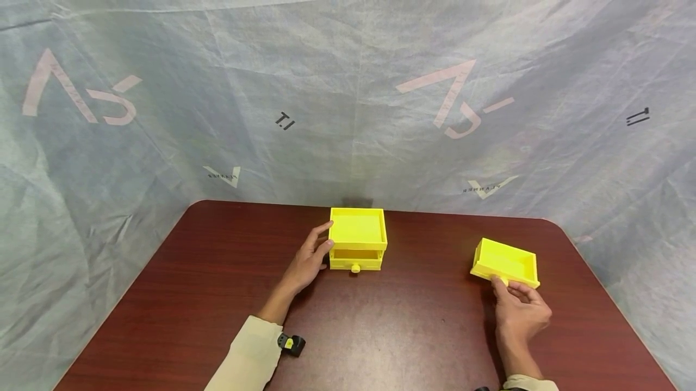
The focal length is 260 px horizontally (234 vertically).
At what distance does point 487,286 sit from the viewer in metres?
0.549

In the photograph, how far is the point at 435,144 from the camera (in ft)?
1.599

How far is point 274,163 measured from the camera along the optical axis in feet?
1.808

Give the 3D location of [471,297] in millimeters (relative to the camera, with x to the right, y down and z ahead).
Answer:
(256, 234, 528)

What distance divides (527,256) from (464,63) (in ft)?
1.416

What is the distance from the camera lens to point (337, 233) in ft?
1.674

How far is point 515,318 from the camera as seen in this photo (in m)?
0.419

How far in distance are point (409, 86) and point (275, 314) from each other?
45.9cm

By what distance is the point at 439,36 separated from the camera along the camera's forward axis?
13.81 inches

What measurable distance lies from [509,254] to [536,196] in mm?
213

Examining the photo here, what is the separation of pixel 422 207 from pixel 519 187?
0.230 metres

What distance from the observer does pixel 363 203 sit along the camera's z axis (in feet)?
2.214

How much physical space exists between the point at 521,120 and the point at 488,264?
1.022 feet

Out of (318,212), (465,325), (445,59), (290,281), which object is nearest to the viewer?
(445,59)

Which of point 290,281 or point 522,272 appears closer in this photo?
point 290,281

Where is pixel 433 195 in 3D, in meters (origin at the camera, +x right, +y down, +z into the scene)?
(0.215, -0.001, 0.641)

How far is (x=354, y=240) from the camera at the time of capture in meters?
0.497

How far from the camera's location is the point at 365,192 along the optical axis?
0.629 metres

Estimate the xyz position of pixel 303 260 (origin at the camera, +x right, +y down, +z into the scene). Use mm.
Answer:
(-78, 129, 459)

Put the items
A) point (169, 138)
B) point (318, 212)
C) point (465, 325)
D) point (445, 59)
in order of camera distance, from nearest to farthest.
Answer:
point (445, 59), point (465, 325), point (169, 138), point (318, 212)

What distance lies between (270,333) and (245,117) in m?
0.399

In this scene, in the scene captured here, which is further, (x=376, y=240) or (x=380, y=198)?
(x=380, y=198)

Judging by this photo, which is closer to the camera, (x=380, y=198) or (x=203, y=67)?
(x=203, y=67)
